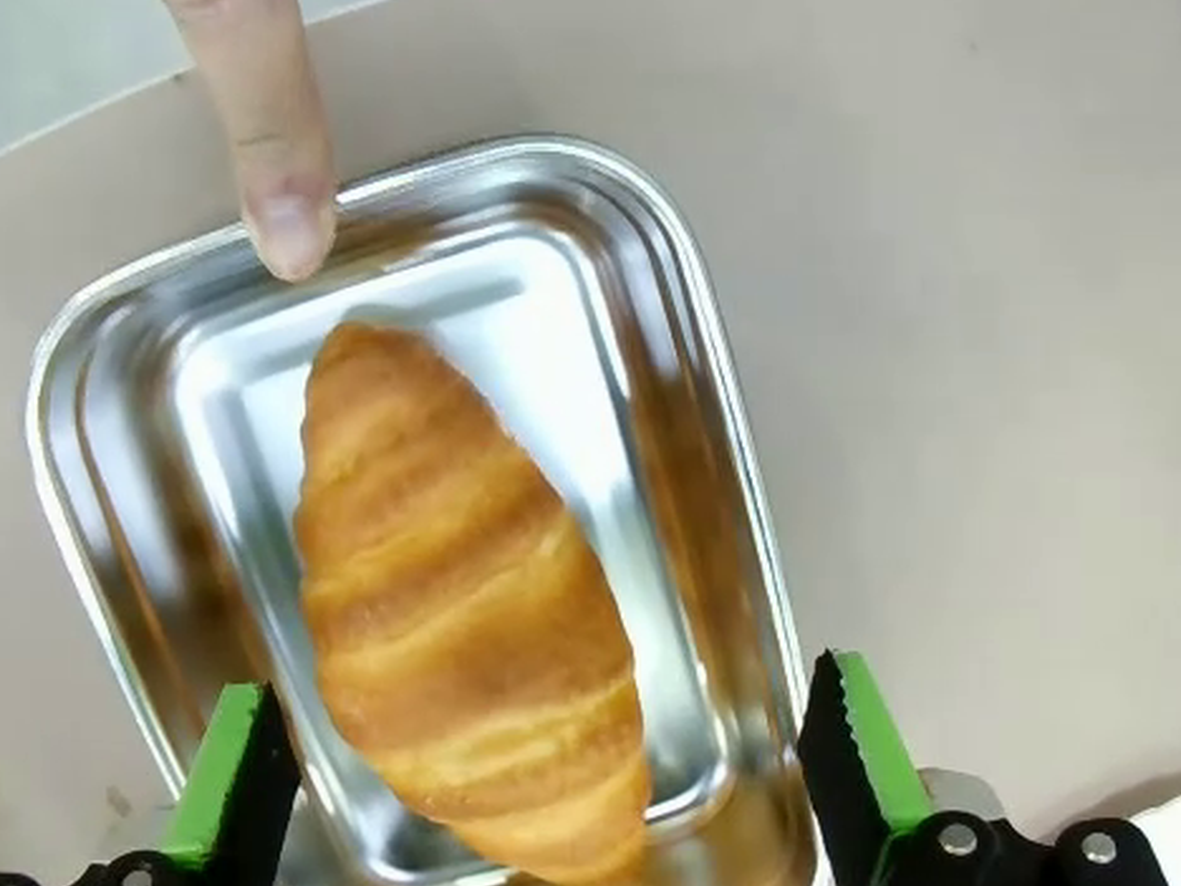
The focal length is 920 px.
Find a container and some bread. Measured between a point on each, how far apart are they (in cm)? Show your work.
Container: at (109, 372), depth ≈ 17.5 cm
Bread: at (470, 602), depth ≈ 17.7 cm
Difference in the image plane ≈ 8.6 cm
Depth difference = 17.7 - 17.5 = 0.2 cm
Total distance = √(difference in the image plane² + depth difference²) = √(8.6² + 0.2²) = 8.6 cm
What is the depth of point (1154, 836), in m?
0.232
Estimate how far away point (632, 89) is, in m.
0.197
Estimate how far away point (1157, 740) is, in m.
0.239
